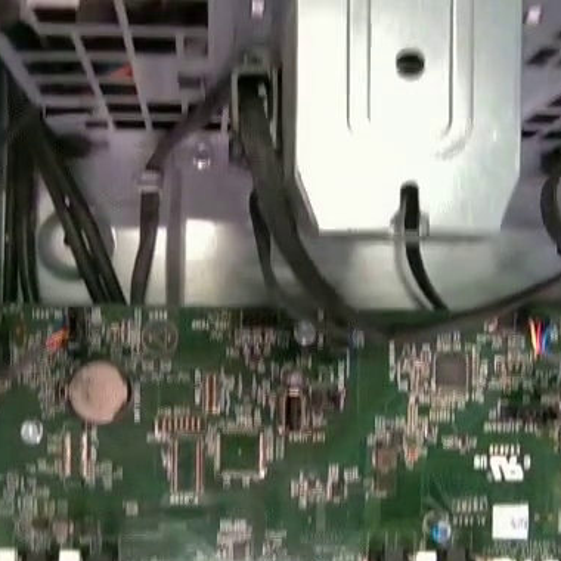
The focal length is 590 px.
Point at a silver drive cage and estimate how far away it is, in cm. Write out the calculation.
Location: (409, 117)
Edges: (297, 115), (519, 117)
Apparent size = sqrt((519 - 297)**2 + (117 - 115)**2) = 222 px
Actual size ~ 4.7 cm
Distance from the camera = focal length * actual size / apparent size = 590 * 4.7 / 222 = 12.5 cm
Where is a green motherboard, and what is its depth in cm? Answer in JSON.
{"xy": [232, 428], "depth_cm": 20.4}
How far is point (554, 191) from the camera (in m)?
0.192
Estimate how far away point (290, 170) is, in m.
0.127
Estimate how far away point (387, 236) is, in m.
0.126
